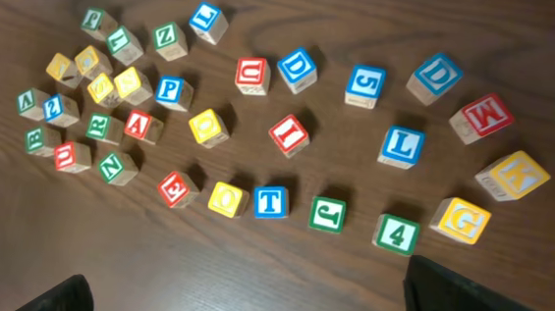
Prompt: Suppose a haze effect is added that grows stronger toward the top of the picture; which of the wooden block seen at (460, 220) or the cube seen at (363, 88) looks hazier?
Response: the cube

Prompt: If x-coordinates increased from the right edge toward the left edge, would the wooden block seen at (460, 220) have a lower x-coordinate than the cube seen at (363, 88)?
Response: yes

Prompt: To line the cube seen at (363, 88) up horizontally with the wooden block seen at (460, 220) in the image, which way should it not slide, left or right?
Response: left

